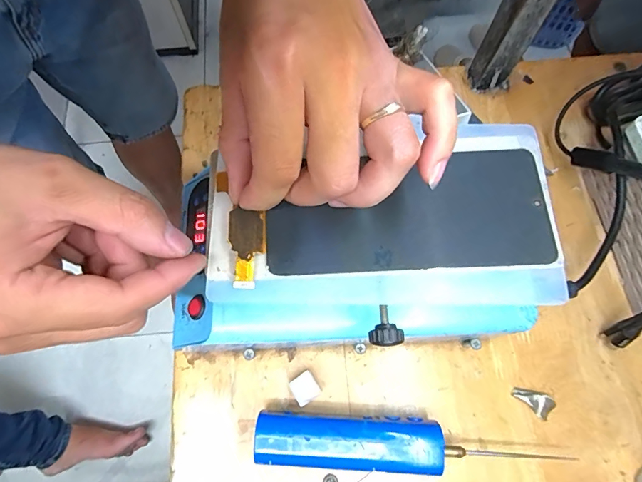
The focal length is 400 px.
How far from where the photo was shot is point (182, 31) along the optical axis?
1180 millimetres

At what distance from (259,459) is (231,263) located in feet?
0.49

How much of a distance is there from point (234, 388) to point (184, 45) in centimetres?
121.4

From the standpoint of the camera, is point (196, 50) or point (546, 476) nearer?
point (546, 476)

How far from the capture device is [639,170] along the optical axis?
0.29m

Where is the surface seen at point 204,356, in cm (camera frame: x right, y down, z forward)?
(-9.5, 9.4, 32.1)

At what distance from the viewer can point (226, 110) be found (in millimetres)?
195

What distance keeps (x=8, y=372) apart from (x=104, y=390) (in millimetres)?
254

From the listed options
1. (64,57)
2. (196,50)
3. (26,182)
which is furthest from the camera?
(196,50)

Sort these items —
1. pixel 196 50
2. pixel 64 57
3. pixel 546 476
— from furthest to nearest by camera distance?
pixel 196 50
pixel 64 57
pixel 546 476

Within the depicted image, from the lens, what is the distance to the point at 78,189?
16.4 centimetres

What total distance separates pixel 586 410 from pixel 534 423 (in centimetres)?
4.1

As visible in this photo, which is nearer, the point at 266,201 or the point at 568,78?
the point at 266,201

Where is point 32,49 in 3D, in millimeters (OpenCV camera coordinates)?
(-332, -220, 447)

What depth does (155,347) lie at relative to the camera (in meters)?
1.01

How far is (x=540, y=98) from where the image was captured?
0.40 metres

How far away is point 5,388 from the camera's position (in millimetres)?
964

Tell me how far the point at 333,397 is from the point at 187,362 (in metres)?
0.12

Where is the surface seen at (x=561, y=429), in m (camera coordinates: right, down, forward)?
(0.179, 0.141, 0.301)

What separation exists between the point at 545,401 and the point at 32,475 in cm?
109.9

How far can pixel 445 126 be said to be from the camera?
6.81 inches

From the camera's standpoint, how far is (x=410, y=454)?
271mm

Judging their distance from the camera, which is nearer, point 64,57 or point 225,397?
point 225,397
